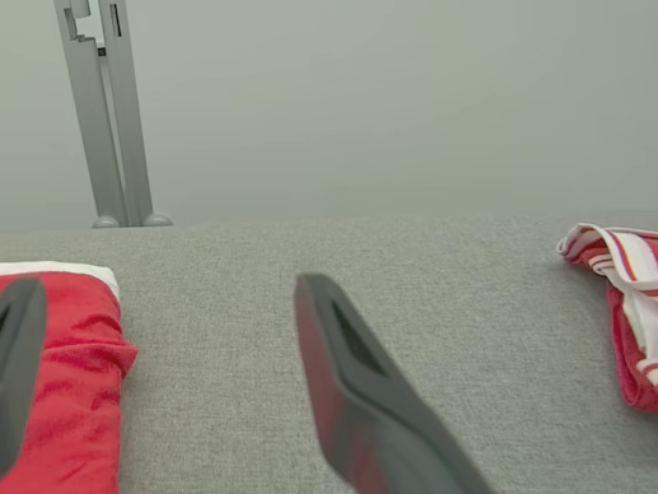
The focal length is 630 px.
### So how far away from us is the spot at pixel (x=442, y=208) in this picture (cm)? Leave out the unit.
81.8

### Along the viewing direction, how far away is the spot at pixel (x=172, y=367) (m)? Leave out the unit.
0.325

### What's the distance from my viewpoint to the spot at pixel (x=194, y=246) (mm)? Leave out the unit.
457

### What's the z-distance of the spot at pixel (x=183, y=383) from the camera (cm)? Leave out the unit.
31.4

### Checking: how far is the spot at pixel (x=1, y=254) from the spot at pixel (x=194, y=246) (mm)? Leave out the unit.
148

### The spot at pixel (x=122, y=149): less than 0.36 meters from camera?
no

